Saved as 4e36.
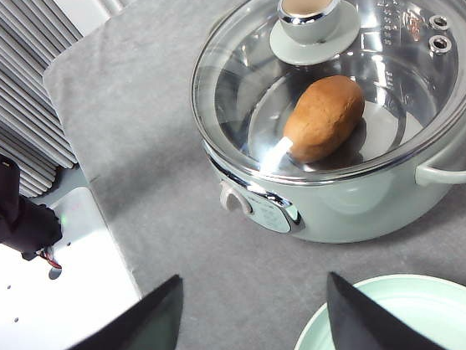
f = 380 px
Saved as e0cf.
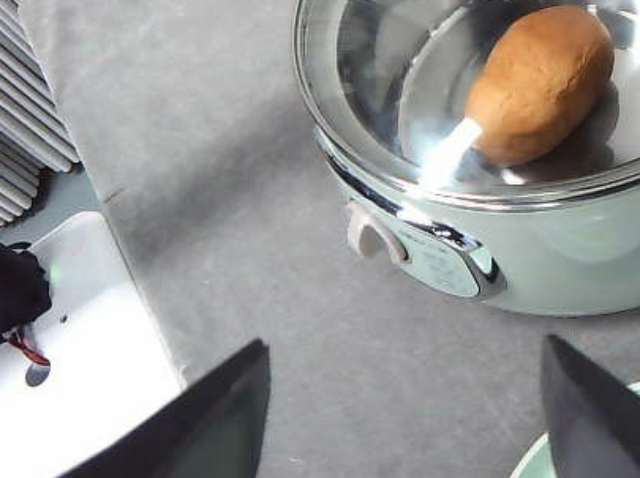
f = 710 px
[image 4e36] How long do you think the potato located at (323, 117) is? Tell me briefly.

around 8.9 centimetres

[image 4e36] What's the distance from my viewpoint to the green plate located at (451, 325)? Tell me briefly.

It's 31.5 centimetres away.

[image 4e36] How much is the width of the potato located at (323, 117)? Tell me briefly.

I'd put it at 5.8 centimetres.

